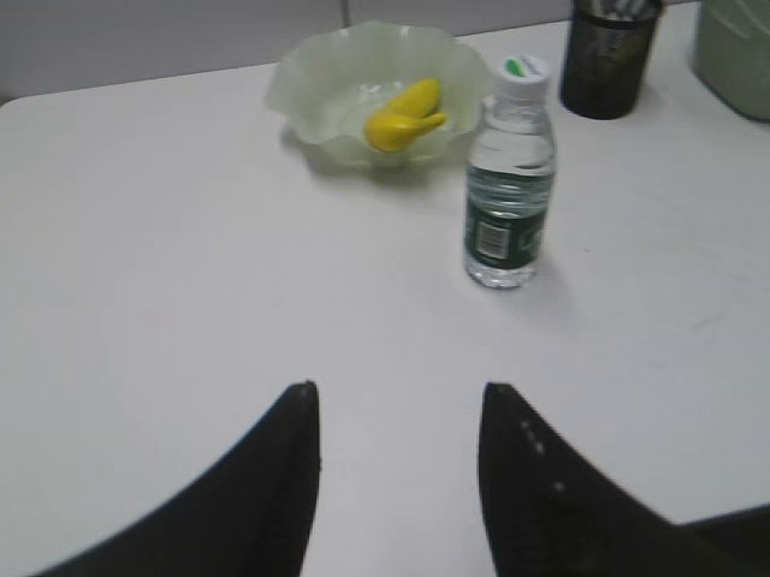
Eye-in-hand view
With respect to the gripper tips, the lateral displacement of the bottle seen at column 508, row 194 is 7.5 cm to the right.
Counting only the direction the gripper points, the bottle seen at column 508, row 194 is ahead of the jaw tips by 27.8 cm.
